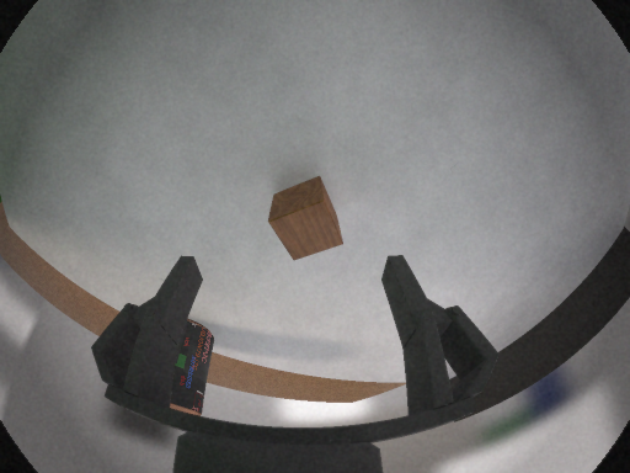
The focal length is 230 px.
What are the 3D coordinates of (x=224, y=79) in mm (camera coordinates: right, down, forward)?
(-48, -83, 93)

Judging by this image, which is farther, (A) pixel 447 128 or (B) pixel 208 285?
(B) pixel 208 285

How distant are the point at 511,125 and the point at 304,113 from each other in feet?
0.489

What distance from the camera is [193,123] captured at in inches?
4.17

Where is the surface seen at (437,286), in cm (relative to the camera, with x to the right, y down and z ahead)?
(12.9, 5.3, 21.1)

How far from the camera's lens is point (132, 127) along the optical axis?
9.9 centimetres

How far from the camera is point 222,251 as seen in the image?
166 millimetres

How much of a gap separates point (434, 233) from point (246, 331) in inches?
8.98

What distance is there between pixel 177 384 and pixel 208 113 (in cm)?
24.0

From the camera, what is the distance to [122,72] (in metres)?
0.075

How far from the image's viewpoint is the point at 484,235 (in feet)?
0.560

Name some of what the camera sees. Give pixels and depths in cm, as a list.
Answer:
- block [305,219]: 11.5 cm
- can [192,368]: 18.9 cm

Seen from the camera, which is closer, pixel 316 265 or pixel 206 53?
pixel 206 53

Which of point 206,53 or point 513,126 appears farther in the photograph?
point 513,126

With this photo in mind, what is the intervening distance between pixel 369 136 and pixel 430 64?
58mm

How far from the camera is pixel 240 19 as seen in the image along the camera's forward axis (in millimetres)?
72

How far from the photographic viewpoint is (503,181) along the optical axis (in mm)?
136

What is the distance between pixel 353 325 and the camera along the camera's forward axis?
246 mm
